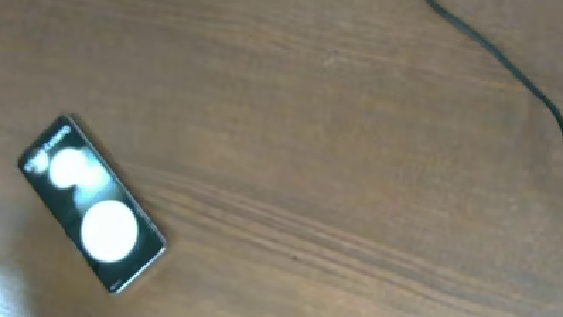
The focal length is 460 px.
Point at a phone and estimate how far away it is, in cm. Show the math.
Pixel: (111, 228)
Endpoints: (60, 225), (120, 181)
Span in the image = sqrt((120 - 60)^2 + (225 - 181)^2) = 74 px
Physical span ≈ 7.2 cm
Distance = focal length * physical span / span in the image = 460 * 7.2 / 74 = 44.8 cm
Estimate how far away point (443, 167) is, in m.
0.372
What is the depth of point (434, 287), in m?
0.367
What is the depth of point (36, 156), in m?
0.438
